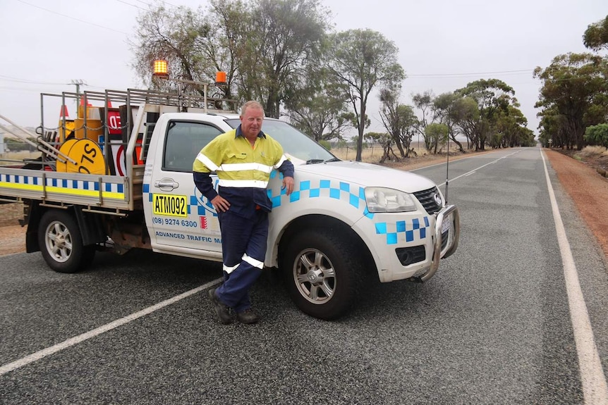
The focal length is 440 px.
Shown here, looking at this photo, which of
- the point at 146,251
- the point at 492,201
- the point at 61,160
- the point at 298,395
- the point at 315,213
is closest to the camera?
the point at 298,395

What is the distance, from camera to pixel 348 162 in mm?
4840

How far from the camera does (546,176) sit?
66.8 ft

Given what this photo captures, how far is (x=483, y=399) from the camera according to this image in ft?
9.13

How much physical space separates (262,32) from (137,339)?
2162 cm

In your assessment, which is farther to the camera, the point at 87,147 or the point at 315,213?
the point at 87,147

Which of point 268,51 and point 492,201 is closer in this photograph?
point 492,201

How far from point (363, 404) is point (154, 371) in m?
1.48

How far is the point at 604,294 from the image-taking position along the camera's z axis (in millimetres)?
4746

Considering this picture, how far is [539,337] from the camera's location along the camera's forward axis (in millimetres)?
3650

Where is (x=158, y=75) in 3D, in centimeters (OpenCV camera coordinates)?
(-177, -155, 530)

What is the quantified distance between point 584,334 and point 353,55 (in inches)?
1221

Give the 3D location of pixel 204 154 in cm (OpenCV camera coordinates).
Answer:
(-85, -41, 372)

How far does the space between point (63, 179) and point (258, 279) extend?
256 centimetres

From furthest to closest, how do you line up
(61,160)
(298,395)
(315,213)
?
(61,160)
(315,213)
(298,395)

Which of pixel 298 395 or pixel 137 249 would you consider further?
pixel 137 249

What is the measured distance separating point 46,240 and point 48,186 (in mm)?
763

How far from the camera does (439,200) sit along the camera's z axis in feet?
13.9

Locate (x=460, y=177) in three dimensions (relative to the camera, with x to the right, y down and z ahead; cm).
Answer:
(663, -105, 1853)

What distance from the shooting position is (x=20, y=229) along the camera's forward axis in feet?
28.3

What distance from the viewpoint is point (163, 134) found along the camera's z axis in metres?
4.62

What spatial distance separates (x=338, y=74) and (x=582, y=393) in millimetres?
31627

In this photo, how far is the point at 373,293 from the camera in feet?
15.0
